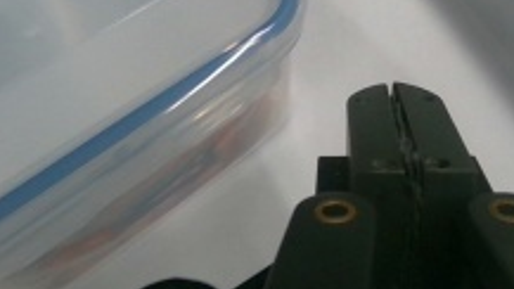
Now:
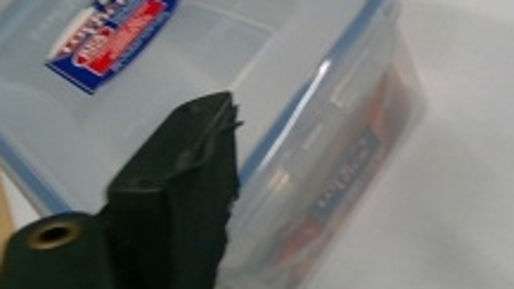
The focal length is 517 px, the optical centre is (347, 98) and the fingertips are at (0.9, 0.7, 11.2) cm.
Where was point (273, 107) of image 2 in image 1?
[108, 104]
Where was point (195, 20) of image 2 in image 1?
out of view
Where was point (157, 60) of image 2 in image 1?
out of view
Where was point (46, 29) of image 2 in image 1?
out of view
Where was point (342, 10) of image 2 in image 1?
[236, 14]
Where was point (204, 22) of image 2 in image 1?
out of view
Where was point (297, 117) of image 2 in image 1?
[131, 137]
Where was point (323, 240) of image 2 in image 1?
[111, 246]
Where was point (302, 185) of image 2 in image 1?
[105, 207]
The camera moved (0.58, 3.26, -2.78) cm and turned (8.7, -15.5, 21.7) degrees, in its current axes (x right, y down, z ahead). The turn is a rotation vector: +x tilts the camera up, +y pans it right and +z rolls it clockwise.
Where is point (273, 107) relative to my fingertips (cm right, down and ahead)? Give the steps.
Same point in image 1: (108, 104)
Lens distortion: small
With the camera's turn undone = (108, 104) rotated by (-8.7, 15.5, -21.7) degrees = (288, 237)
Disparity in y = 237 - 107 = 130 px
Pixels from centre = 237 - 98 = 139 px
Depth = (focal length · move down - pixels from centre · move ahead) / disparity = (517 · 3.26 - 139 · (-2.78)) / 130 = (1685.42 - (-386.42)) / 130 = 2071.84 / 130 = 15.9 cm
Right of the camera = (x - centre x) · depth / focal length = (273 - 347) · 15.9 / 517 = -2.3 cm
Down from the camera = (y - centre y) · depth / focal length = (107 - 98) · 15.9 / 517 = 0.3 cm
From the fingertips = (right, down, depth) - fingertips = (-2.3, 0.3, 15.9) - (0.9, 0.7, 11.2) = (-3.2, -0.4, 4.7) cm
Between the fingers? no
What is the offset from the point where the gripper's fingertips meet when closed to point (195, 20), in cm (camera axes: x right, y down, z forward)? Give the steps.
Same point in image 1: out of view, so can't triangulate
Depth ≈ 19.0 cm
Right of the camera = (x - centre x) · depth / focal length = (195 - 347) · 19.0 / 517 = -5.6 cm
Down from the camera = (y - centre y) · depth / focal length = (20 - 98) · 19.0 / 517 = -2.9 cm
From the fingertips = (right, down, depth) - fingertips = (-5.6, -2.9, 19.0) - (0.9, 0.7, 11.2) = (-6.5, -3.6, 7.8) cm
Between the fingers? no
